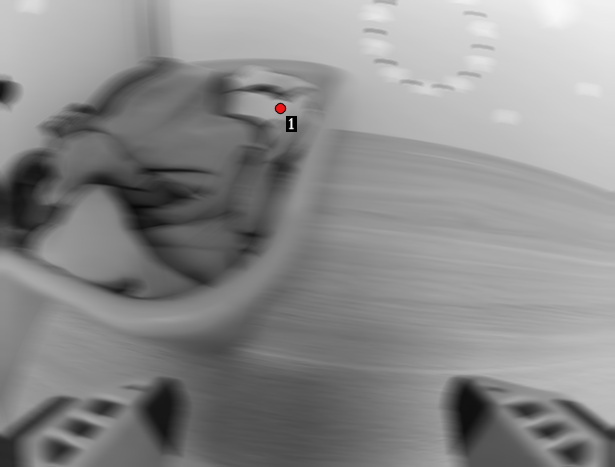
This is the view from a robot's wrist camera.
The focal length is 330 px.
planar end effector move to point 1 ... 27 mm left, 66 mm up
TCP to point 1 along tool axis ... 226 mm
